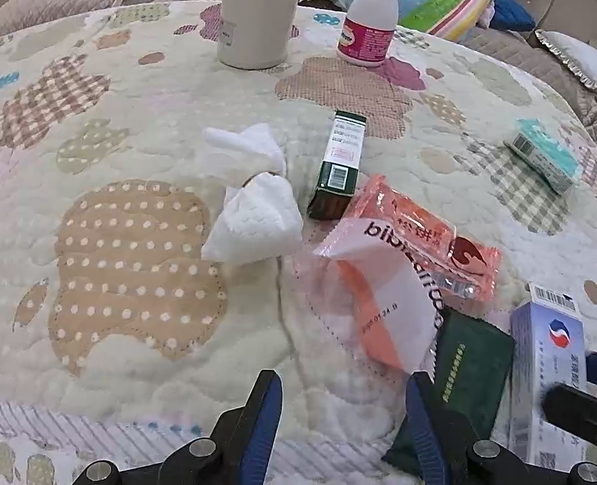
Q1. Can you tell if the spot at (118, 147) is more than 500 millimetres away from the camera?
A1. No

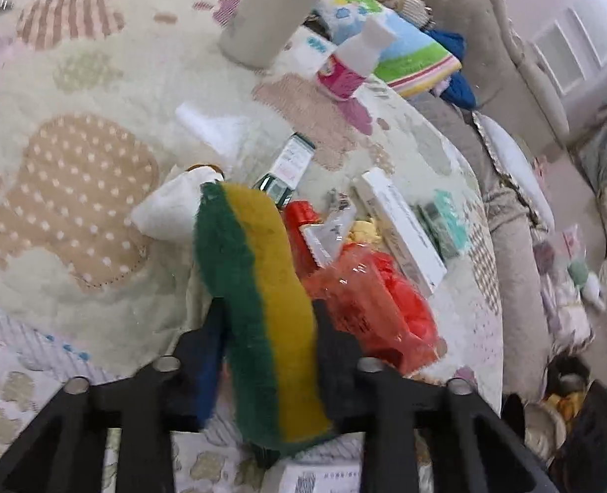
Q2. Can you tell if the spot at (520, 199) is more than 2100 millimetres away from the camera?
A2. No

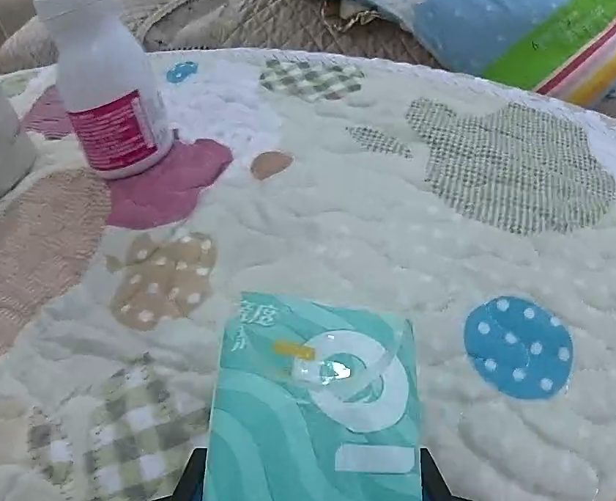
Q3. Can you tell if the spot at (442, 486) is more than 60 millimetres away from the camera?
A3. Yes

